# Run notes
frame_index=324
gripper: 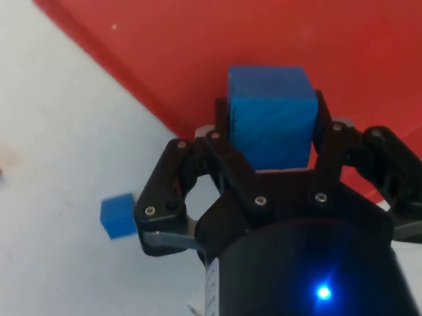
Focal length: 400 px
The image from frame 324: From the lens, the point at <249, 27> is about 0.317 metres away.
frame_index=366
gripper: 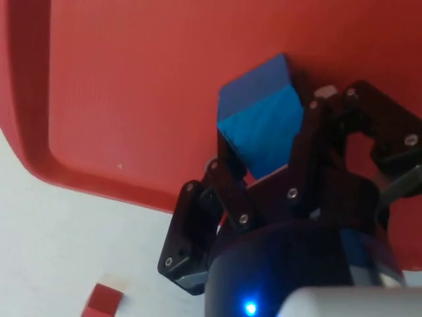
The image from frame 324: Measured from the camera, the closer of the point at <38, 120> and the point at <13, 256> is the point at <38, 120>.
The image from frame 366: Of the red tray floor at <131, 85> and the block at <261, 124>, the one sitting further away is the red tray floor.
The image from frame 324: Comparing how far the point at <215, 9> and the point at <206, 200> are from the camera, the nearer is the point at <215, 9>.
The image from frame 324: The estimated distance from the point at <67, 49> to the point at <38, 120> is 0.069 metres.
